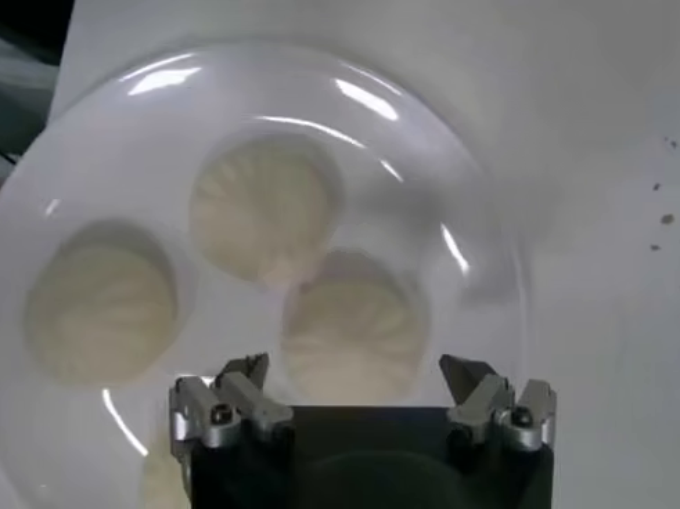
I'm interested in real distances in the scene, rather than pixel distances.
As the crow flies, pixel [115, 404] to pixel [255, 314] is 9.9 cm.
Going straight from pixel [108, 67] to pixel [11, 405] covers 21.3 cm.
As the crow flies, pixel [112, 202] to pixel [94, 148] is 3.2 cm.
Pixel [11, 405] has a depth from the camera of 25.4 cm.
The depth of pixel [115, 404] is 27.0 cm.
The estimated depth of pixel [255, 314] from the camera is 27.9 cm.
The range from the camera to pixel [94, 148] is 26.1 cm.
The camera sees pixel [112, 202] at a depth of 26.9 cm.
